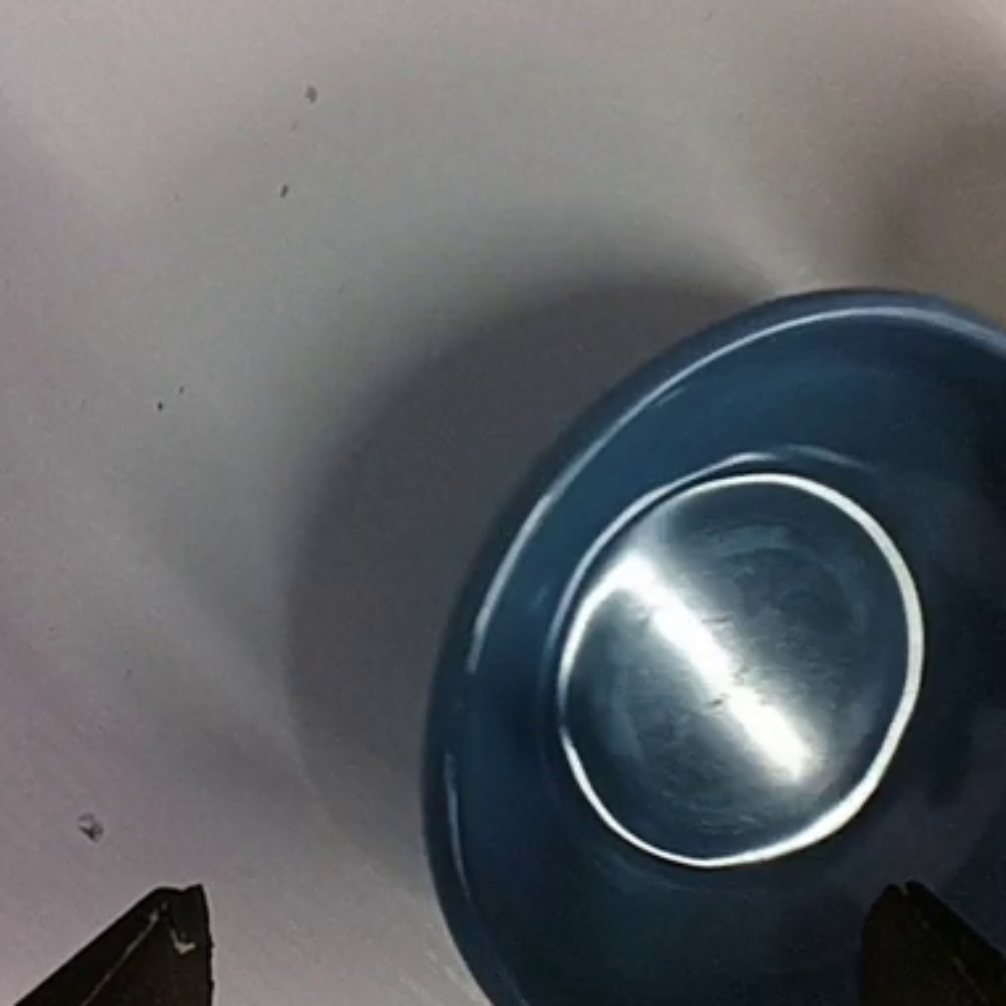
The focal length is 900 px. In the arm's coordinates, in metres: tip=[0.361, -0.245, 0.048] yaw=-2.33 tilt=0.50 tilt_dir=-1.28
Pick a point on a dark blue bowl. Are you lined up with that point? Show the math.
Dark blue bowl: at (808, 639)
Spot straight below the gripper: (526, 934)
Offset right in the image: about 0.054 m
Offset up in the image: about 0.027 m
Image right, in the arm's axes = (cos(yaw), sin(yaw)) = (cos(-2.33), sin(-2.33)) = (-0.688, -0.725)
Image up, in the arm's axes = (-sin(yaw), cos(yaw)) = (0.725, -0.688)
Move = offset right * image right + offset up * image up = 0.054 * (-0.688, -0.725) + 0.027 * (0.725, -0.688) = (-0.018, -0.058) m
Goal = tip + move = (0.361, -0.245) + (-0.018, -0.058) = (0.343, -0.303) m
Distance to move = sqrt((-0.018)^2 + (-0.058)^2) = 0.061 m
Lined up (within 0.02 m)? 0.061 >= 0.02, so no
